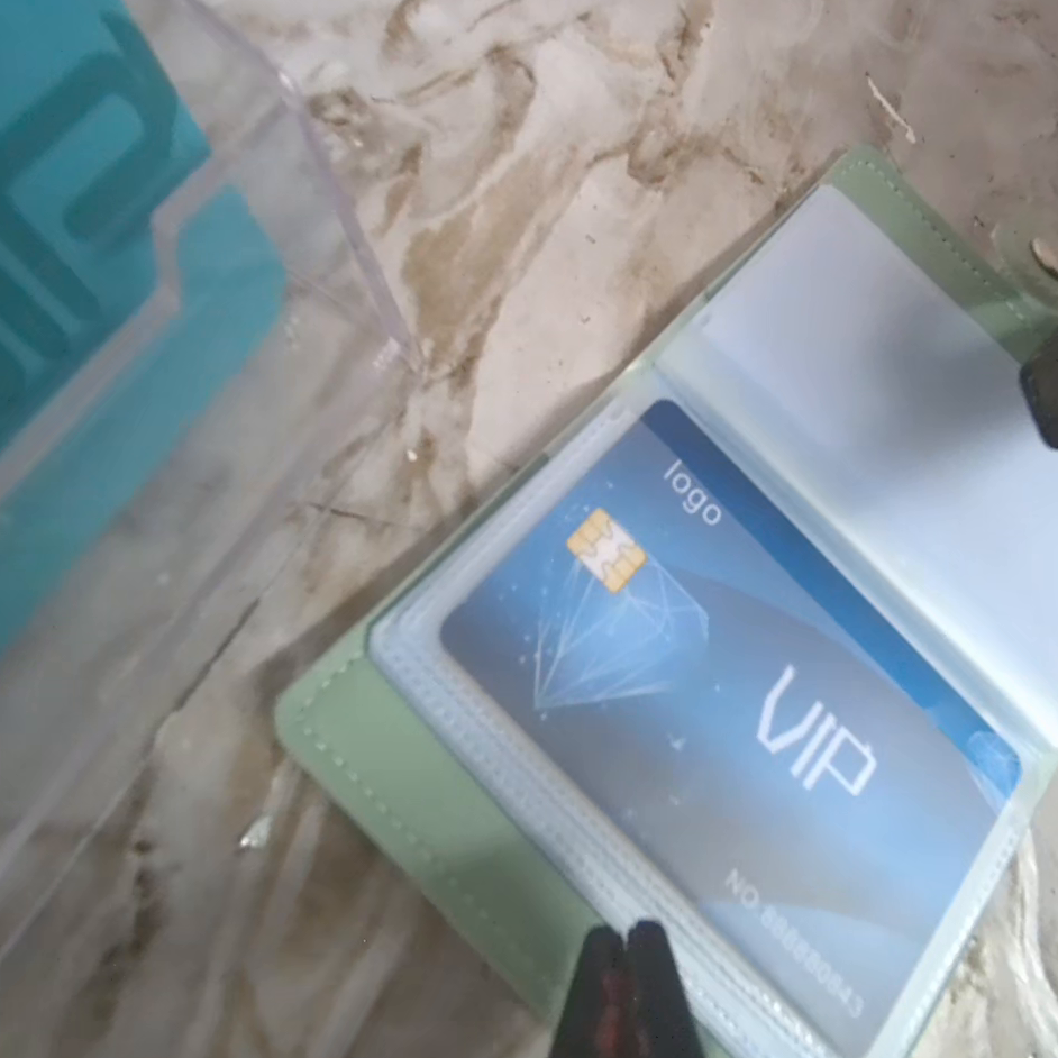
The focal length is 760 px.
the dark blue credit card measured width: 2.1in
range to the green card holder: 4.2in
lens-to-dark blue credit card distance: 4.7in
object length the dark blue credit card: 3.4in
